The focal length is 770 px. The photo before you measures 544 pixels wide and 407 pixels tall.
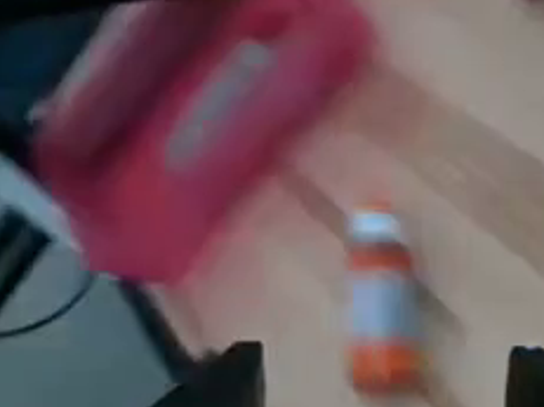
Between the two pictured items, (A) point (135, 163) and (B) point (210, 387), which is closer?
(B) point (210, 387)

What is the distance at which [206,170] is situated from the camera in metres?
0.51

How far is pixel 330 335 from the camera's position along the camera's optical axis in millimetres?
445

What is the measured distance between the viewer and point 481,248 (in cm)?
40.3

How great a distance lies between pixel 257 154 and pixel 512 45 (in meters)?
0.18

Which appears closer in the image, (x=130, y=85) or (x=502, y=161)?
(x=502, y=161)

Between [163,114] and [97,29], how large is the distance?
0.17 m

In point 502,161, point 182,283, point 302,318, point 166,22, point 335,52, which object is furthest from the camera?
point 166,22

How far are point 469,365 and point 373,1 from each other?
0.28 meters

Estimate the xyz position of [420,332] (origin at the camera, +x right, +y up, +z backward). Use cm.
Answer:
(8.0, -7.0, -40.5)

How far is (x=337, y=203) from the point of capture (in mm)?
486

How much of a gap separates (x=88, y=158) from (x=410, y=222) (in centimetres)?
32.9

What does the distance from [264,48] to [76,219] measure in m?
0.19

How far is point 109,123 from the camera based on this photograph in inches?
25.87

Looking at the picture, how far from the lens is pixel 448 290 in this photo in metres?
0.41

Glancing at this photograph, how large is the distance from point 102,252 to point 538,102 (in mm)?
306

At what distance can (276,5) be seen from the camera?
604 mm

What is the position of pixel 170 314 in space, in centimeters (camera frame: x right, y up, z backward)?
(-7.2, -8.0, -54.9)

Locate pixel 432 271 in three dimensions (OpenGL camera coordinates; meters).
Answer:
(0.088, -0.038, -0.417)

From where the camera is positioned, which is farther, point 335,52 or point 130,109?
point 130,109

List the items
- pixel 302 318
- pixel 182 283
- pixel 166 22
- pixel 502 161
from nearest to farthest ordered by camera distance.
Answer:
pixel 502 161 < pixel 302 318 < pixel 182 283 < pixel 166 22

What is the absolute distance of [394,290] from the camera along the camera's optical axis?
1.299ft

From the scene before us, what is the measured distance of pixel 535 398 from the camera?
0.09 metres
